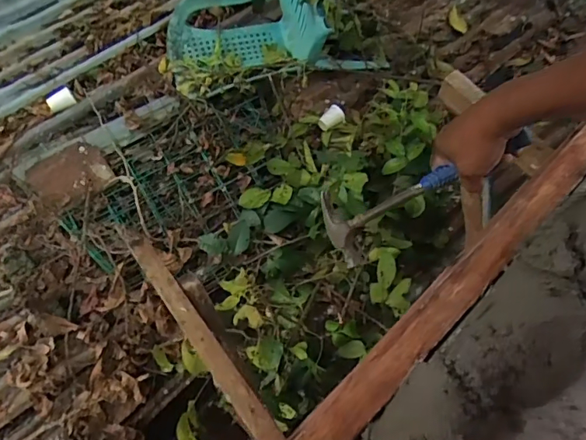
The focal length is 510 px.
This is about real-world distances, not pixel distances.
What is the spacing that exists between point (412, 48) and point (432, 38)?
90 mm

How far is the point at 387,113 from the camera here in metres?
2.072

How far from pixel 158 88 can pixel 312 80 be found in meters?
0.723

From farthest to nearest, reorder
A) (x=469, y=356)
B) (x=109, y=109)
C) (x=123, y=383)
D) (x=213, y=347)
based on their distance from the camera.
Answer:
1. (x=109, y=109)
2. (x=123, y=383)
3. (x=213, y=347)
4. (x=469, y=356)

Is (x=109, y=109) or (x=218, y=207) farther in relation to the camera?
(x=109, y=109)

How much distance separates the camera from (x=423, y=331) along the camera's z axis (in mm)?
580

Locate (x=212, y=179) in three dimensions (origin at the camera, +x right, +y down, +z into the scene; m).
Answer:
(-0.327, -0.166, 2.054)

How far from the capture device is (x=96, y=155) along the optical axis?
2096 millimetres

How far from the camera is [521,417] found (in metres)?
0.545

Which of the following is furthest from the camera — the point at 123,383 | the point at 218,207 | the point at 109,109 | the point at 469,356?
the point at 109,109

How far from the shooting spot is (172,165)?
209.5cm

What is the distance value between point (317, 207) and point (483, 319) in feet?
4.366

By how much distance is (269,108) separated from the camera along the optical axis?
2137mm

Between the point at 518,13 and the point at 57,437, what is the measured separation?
2.434m

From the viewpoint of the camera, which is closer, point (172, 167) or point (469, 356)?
point (469, 356)

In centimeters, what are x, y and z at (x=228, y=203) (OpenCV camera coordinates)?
(-25.4, -6.6, 200.0)

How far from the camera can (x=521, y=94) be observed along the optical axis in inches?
18.76

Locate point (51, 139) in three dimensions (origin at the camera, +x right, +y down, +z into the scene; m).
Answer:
(-1.054, -0.351, 2.209)

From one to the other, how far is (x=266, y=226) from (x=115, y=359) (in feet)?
2.325

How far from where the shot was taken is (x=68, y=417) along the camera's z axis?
5.560ft

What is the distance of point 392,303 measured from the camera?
1474 mm

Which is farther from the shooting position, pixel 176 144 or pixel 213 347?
pixel 176 144

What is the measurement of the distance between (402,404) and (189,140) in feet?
5.795
